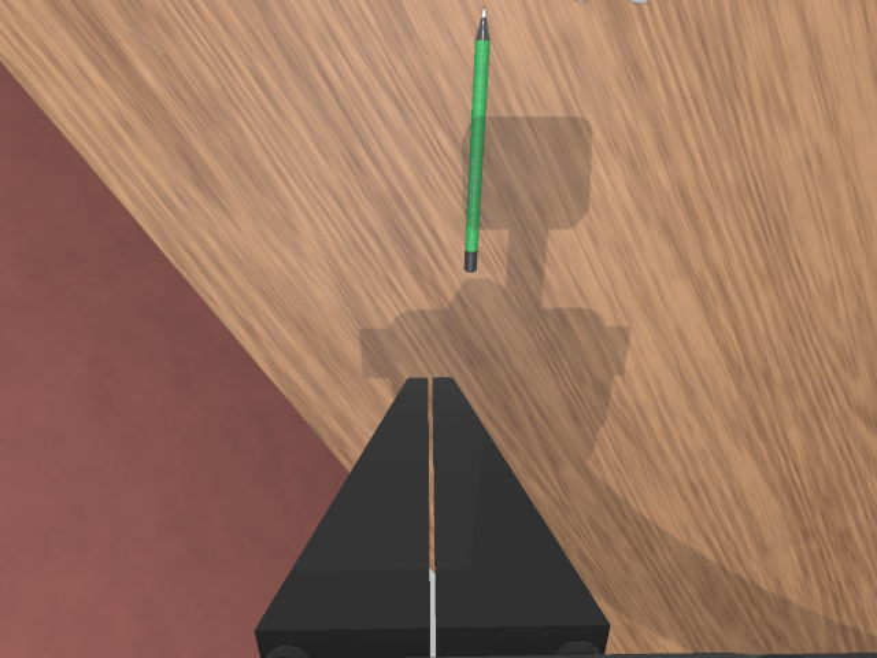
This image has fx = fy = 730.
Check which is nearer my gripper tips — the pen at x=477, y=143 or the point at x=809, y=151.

the pen at x=477, y=143

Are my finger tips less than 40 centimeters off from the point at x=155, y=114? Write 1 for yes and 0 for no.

1

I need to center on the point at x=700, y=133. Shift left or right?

right

